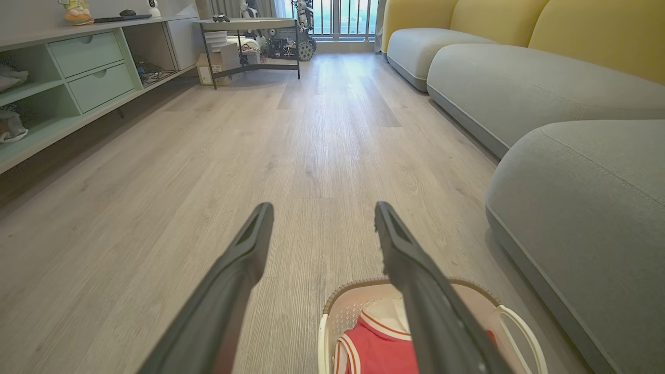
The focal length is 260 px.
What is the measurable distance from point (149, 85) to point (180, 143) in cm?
57.2

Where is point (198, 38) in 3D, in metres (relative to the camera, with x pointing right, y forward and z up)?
(-1.038, 1.960, 1.100)

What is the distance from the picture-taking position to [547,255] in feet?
1.543

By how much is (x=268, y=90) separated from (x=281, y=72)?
618 mm

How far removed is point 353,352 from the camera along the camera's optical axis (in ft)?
1.315

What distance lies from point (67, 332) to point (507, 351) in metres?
0.866

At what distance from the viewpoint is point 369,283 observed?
1.455 feet

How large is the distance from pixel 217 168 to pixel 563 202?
3.579 ft

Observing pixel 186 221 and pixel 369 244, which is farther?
pixel 186 221

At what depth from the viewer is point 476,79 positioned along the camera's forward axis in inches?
44.64

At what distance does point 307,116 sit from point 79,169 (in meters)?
1.120

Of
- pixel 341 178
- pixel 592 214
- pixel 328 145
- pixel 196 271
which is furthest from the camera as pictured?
pixel 328 145

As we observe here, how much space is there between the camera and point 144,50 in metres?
1.705

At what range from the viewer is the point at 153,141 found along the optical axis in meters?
1.280

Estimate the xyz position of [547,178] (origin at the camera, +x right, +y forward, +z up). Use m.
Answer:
(0.422, 0.480, 0.000)

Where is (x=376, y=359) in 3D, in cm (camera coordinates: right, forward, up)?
(7.1, 38.5, -28.0)

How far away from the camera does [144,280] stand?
0.631 metres

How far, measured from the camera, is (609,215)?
368 millimetres

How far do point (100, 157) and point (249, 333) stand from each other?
3.908 feet

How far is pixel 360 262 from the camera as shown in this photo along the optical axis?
66.0 cm

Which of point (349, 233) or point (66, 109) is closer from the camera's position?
point (349, 233)

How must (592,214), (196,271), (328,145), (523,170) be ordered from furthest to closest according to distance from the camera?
(328,145), (196,271), (523,170), (592,214)

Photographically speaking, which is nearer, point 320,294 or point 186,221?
point 320,294
